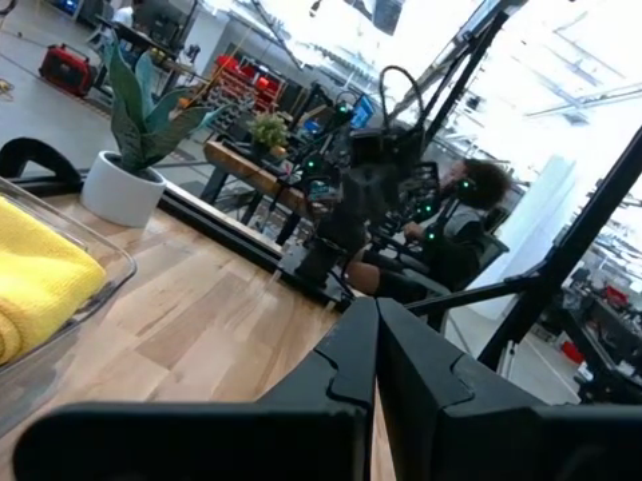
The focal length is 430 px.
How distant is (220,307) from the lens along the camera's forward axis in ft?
1.881

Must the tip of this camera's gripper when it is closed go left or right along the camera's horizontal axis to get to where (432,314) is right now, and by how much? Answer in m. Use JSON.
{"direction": "right", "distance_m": 0.188}

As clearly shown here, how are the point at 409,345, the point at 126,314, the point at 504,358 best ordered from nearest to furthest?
1. the point at 409,345
2. the point at 126,314
3. the point at 504,358

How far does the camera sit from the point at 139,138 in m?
0.609

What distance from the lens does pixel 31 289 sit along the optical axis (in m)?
0.268

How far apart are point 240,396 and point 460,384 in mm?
400

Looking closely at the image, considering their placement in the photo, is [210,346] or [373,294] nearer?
[210,346]

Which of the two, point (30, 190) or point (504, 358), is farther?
point (504, 358)

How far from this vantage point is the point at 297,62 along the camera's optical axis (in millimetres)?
5082

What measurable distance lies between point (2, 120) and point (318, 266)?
3461 millimetres

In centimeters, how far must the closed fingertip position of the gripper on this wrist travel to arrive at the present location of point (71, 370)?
33.1

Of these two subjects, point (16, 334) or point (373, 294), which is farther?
point (373, 294)

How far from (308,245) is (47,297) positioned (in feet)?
1.938

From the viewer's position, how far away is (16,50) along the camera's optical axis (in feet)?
15.968

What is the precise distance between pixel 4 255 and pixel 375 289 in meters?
0.577

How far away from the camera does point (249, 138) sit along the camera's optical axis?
2.128 m

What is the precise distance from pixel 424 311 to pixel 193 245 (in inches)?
15.87

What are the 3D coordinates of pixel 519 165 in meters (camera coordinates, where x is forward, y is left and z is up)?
(5.106, -2.398, 0.913)

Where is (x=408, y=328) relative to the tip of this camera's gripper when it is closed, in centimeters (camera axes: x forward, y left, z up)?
(-2.4, -0.2, 0.3)

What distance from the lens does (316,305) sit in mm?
764

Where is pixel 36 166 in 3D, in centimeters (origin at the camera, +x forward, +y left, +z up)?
(64.4, 41.1, 10.7)

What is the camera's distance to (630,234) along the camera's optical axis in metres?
4.512

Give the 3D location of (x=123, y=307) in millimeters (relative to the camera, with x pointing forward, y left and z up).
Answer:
(460, 205, -71)

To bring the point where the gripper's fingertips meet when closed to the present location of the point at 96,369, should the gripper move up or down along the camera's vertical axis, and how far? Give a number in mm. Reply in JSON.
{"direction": "down", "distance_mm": 87}

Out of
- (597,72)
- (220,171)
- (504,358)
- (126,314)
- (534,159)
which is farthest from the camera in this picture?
(534,159)

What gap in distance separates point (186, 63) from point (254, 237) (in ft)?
16.117

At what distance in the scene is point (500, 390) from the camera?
2.36 inches
